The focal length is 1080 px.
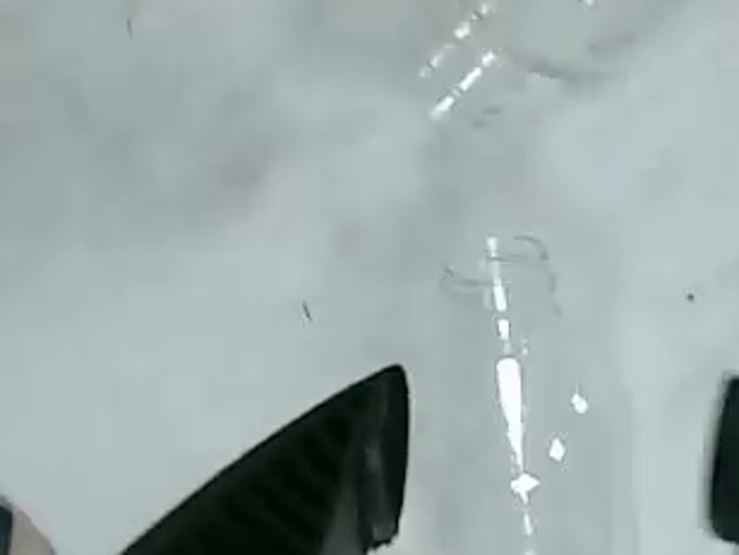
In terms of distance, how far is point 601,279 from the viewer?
0.661 feet

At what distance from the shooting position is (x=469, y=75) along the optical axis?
0.623ft

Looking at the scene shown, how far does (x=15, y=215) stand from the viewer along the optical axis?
8.35 inches

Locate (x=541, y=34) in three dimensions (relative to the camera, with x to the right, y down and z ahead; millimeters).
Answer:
(30, -42, 185)

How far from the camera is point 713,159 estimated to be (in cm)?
18.9

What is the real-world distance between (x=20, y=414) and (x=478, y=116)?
0.112 m

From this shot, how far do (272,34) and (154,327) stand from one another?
63 mm

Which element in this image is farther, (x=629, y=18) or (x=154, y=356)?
(x=154, y=356)

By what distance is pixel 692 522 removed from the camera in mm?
218

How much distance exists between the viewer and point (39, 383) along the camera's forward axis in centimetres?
22.6

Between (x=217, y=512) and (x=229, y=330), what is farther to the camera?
(x=229, y=330)

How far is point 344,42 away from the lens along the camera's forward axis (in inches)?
7.51

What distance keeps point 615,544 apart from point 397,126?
10.0cm

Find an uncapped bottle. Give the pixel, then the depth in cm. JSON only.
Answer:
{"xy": [526, 527], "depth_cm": 22.5}

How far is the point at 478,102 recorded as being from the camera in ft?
0.628

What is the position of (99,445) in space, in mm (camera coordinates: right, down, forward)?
(-55, 35, 230)

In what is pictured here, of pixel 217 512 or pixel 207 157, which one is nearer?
pixel 217 512
